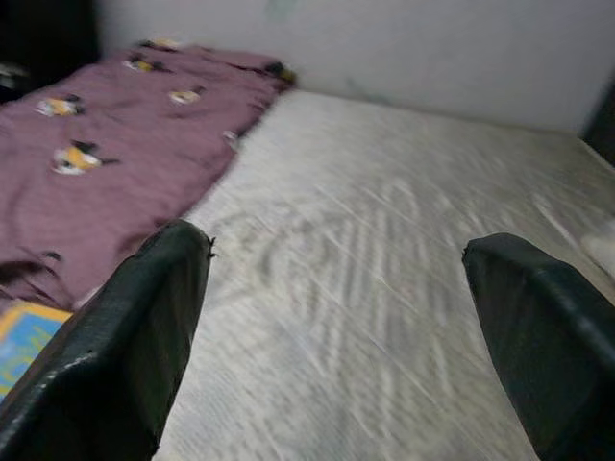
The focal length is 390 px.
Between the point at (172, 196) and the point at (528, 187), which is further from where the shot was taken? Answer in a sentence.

The more distant is the point at (528, 187).

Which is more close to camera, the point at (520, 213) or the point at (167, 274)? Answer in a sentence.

That would be the point at (167, 274).

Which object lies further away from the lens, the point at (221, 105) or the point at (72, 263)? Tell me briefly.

Looks like the point at (221, 105).

